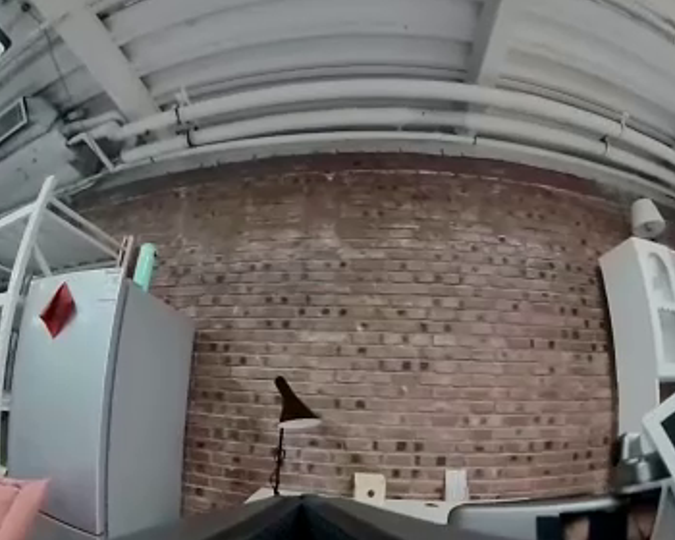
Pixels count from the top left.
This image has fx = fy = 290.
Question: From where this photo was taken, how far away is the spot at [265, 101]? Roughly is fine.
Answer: About 1.4 metres.

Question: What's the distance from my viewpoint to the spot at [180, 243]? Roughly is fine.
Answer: Close to 1.5 metres.

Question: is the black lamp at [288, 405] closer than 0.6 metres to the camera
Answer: No.

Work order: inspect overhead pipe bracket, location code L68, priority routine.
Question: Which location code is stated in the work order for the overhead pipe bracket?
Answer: L68

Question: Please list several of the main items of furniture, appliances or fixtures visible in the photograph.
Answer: Refrigerator, desk lamp, white cabinet, overhead pipes

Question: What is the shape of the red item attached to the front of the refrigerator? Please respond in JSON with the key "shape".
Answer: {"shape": "diamond"}

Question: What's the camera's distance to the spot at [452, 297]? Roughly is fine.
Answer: The depth is 1.4 metres.

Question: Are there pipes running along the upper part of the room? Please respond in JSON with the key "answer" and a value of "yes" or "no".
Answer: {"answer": "yes"}

